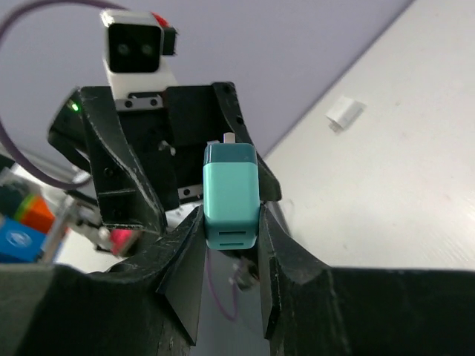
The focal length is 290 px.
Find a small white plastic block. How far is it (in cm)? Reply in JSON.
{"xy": [346, 109], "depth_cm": 59.6}
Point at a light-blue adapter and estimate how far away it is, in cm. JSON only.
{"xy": [231, 200], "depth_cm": 13.3}
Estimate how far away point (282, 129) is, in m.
0.78
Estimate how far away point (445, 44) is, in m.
0.51
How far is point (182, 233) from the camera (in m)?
0.10
